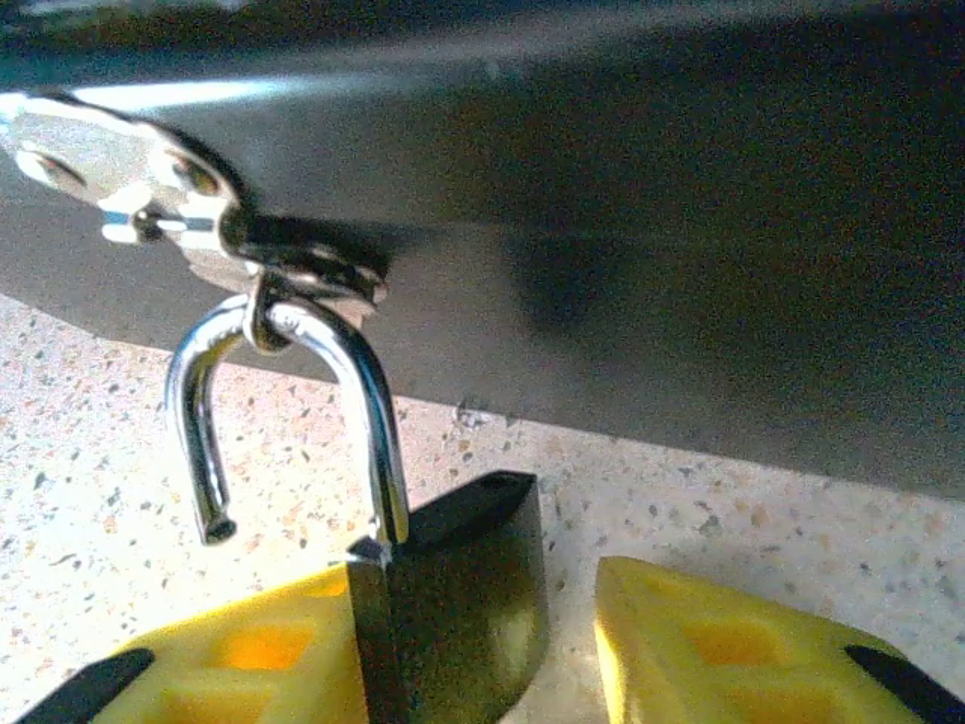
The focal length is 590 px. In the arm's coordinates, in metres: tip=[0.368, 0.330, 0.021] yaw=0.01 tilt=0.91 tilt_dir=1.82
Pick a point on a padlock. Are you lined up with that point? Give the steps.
Padlock: pixel (454, 582)
Going straight down, the gripper lands at: (493, 587)
Gap right in the picture: about 0.002 m
Gap up in the picture: about -0.001 m
Picture right, in the arm's axes = (cos(yaw), sin(yaw)) = (cos(0.01), sin(0.01)) = (1.000, 0.010)
Picture up, in the arm's axes = (-sin(yaw), cos(yaw)) = (-0.010, 1.000)
Move = gap right * picture right + gap up * picture up = 0.002 * (1.000, 0.010) + (-0.001) * (-0.010, 1.000) = (0.002, -0.001) m
New position = tip + move = (0.368, 0.330) + (0.002, -0.001) = (0.370, 0.329) m
Distance to move = sqrt(0.002^2 + (-0.001)^2) = 0.002 m
Lined up (within 0.02 m)? 0.002 < 0.02, so yes
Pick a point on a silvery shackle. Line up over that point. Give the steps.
Silvery shackle: pixel (380, 430)
Going straight down, the gripper lands at: (493, 587)
Gap right in the picture: about -0.001 m
Gap up in the picture: about 0.014 m
Picture right, in the arm's axes = (cos(yaw), sin(yaw)) = (cos(0.01), sin(0.01)) = (1.000, 0.010)
Picture up, in the arm's axes = (-sin(yaw), cos(yaw)) = (-0.010, 1.000)
Move = gap right * picture right + gap up * picture up = -0.001 * (1.000, 0.010) + 0.014 * (-0.010, 1.000) = (-0.001, 0.014) m
New position = tip + move = (0.368, 0.330) + (-0.001, 0.014) = (0.367, 0.344) m
Distance to move = sqrt((-0.001)^2 + 0.014^2) = 0.014 m
Lined up before moving (within 0.02 m)? 0.014 < 0.02, so yes
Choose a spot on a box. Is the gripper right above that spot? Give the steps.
Box: pixel (634, 166)
Going straight down, the gripper lands at: (493, 587)
Gap right in the picture: about 0.029 m
Gap up in the picture: about 0.023 m
Picture right, in the arm's axes = (cos(yaw), sin(yaw)) = (cos(0.01), sin(0.01)) = (1.000, 0.010)
Picture up, in the arm's axes = (-sin(yaw), cos(yaw)) = (-0.010, 1.000)
Move = gap right * picture right + gap up * picture up = 0.029 * (1.000, 0.010) + 0.023 * (-0.010, 1.000) = (0.029, 0.023) m
New position = tip + move = (0.368, 0.330) + (0.029, 0.023) = (0.397, 0.353) m
Distance to move = sqrt(0.029^2 + 0.023^2) = 0.037 m
Lined up (within 0.02 m)? 0.037 >= 0.02, so no
